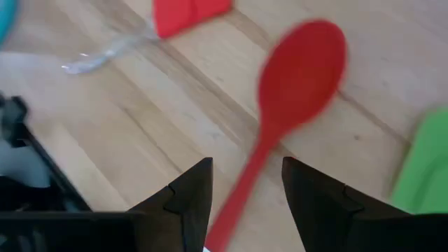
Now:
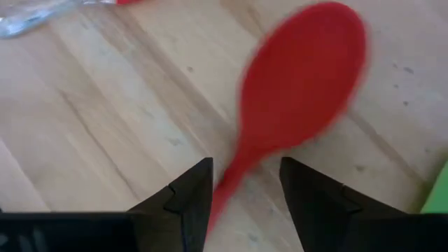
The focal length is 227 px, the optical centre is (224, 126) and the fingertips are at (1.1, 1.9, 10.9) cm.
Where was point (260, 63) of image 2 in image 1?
[270, 69]
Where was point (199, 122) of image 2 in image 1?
[231, 118]
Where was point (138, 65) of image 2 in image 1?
[180, 81]
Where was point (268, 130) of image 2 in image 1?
[282, 116]
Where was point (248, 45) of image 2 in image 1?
[261, 57]
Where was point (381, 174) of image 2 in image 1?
[373, 140]
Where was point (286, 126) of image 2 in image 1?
[295, 111]
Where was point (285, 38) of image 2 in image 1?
[287, 48]
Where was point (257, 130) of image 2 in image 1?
[273, 118]
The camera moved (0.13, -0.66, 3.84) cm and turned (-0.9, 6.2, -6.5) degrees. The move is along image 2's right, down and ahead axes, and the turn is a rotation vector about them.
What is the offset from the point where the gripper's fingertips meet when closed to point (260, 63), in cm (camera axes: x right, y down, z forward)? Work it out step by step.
Match in image 1: (270, 69)
Lens distortion: small
Without the rotation = (270, 69) rotated by (0.9, -6.2, 6.5) degrees = (251, 70)
Disparity in x = 251 - 260 = -9 px, too small to triangulate
Depth by eye ≈ 9.6 cm
Right of the camera = (x - centre x) * depth / focal length = (260 - 224) * 9.6 / 227 = 1.5 cm
Down from the camera = (y - centre y) * depth / focal length = (63 - 126) * 9.6 / 227 = -2.7 cm
Offset = (right, down, depth) - fingertips = (1.5, -2.7, 9.6) - (1.1, 1.9, 10.9) = (0.4, -4.6, -1.3) cm
Between the fingers? no
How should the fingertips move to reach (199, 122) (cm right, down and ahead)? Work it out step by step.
Match in image 1: (231, 118)
Lens distortion: small
Without the rotation = (231, 118) rotated by (0.9, -6.2, 6.5) degrees = (208, 114)
Disparity in x = 208 - 199 = 9 px, too small to triangulate
Depth by eye ≈ 11.8 cm
Right of the camera = (x - centre x) * depth / focal length = (199 - 224) * 11.8 / 227 = -1.3 cm
Down from the camera = (y - centre y) * depth / focal length = (122 - 126) * 11.8 / 227 = -0.2 cm
Offset = (right, down, depth) - fingertips = (-1.3, -0.2, 11.8) - (1.1, 1.9, 10.9) = (-2.4, -2.1, 0.9) cm
Between the fingers? no
